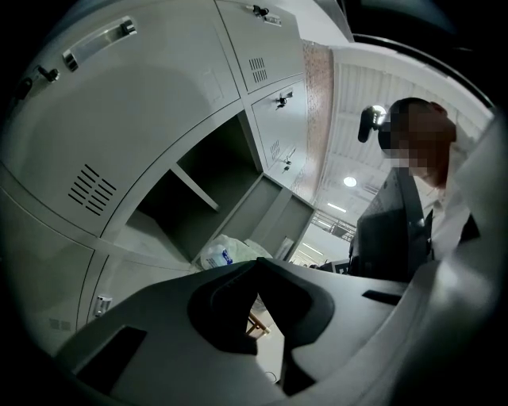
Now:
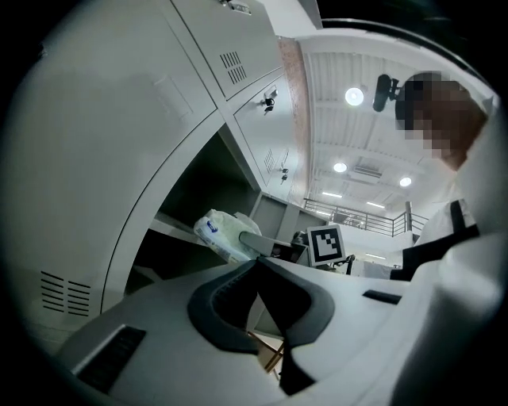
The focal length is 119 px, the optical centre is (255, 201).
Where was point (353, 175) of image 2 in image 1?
[361, 192]
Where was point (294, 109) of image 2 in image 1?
[314, 114]
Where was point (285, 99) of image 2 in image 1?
[300, 102]
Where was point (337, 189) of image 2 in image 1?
[343, 203]
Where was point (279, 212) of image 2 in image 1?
[274, 193]
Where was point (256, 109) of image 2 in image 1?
[271, 104]
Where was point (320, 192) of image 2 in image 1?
[325, 202]
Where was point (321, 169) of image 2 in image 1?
[331, 180]
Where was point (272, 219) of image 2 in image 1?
[266, 198]
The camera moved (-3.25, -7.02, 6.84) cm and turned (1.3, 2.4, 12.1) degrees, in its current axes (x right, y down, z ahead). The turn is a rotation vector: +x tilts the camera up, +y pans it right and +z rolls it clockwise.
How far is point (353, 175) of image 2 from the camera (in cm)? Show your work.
Match in image 1: (361, 192)
Lens distortion: too large to triangulate
Estimated depth: about 409.7 cm
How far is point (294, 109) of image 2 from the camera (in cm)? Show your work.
Match in image 1: (314, 114)
Lens distortion: too large to triangulate
Estimated depth: about 177.5 cm
